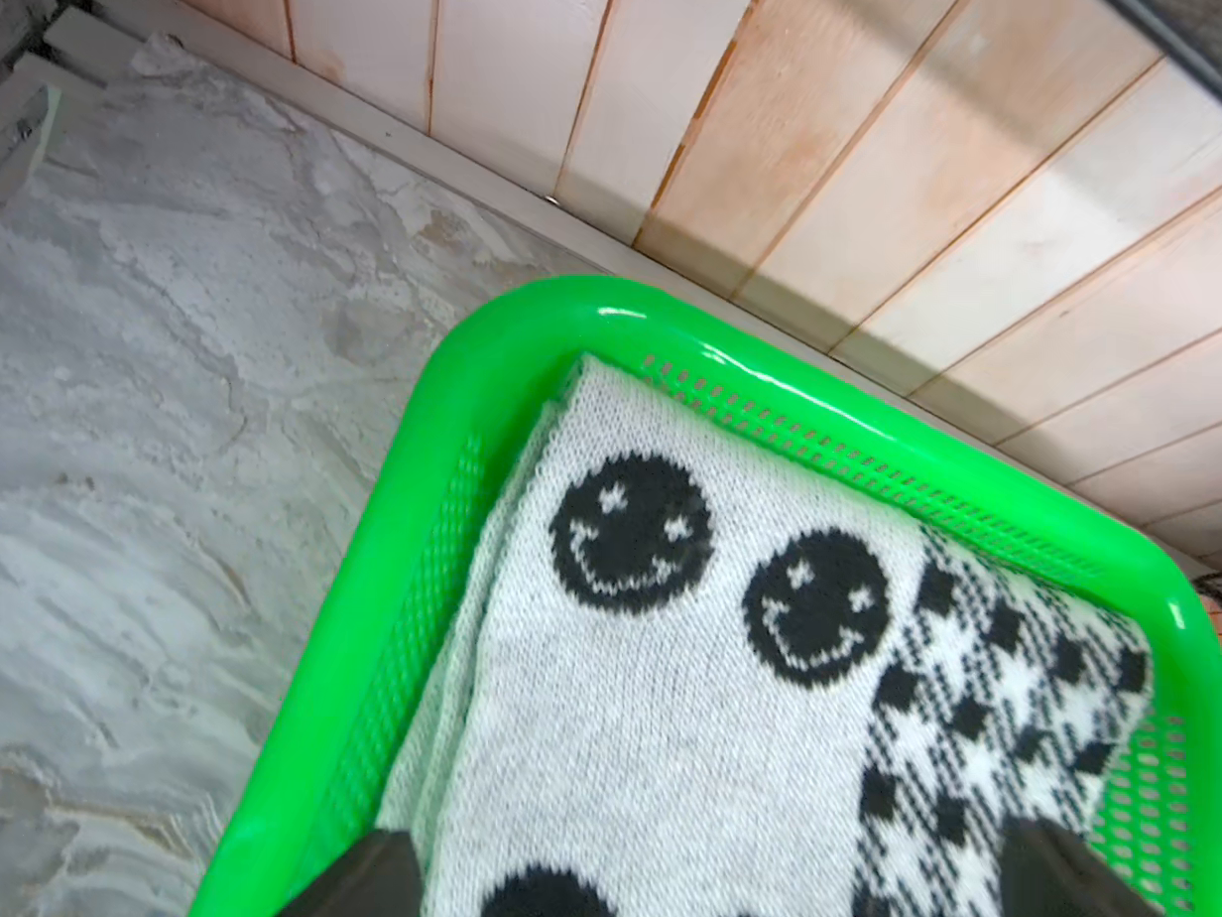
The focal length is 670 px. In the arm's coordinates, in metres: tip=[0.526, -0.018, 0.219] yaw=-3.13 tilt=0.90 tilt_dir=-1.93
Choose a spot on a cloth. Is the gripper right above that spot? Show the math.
Cloth: pixel (769, 700)
Where the gripper would land: (527, 778)
Offset right in the image ≈ 0.089 m
Offset up in the image ≈ 0.024 m
Image right, in the arm's axes = (cos(yaw), sin(yaw)) = (cos(-3.13), sin(-3.13)) = (-1.000, -0.012)
Image up, in the arm's axes = (-sin(yaw), cos(yaw)) = (0.012, -1.000)
Move = offset right × image right + offset up × image up = 0.089 × (-1.000, -0.012) + 0.024 × (0.012, -1.000) = (-0.089, -0.025) m
Goal = tip + move = (0.526, -0.018) + (-0.089, -0.025) = (0.437, -0.043) m
Length of the move = √((-0.089)² + (-0.025)²) = 0.092 m
Lined up (within 0.02 m)? 0.092 ≥ 0.02, so no
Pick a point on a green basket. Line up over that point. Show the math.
Green basket: pixel (1165, 837)
Where the gripper would land: (527, 778)
Offset right in the image ≈ 0.271 m
Offset up in the image ≈ -0.027 m
Image right, in the arm's axes = (cos(yaw), sin(yaw)) = (cos(-3.13), sin(-3.13)) = (-1.000, -0.012)
Image up, in the arm's axes = (-sin(yaw), cos(yaw)) = (0.012, -1.000)
Move = offset right × image right + offset up × image up = 0.271 × (-1.000, -0.012) + (-0.027) × (0.012, -1.000) = (-0.271, 0.024) m
Goal = tip + move = (0.526, -0.018) + (-0.271, 0.024) = (0.255, 0.006) m
Length of the move = √((-0.271)² + 0.024²) = 0.272 m
Lined up before moving (within 0.02 m)? 0.272 ≥ 0.02, so no
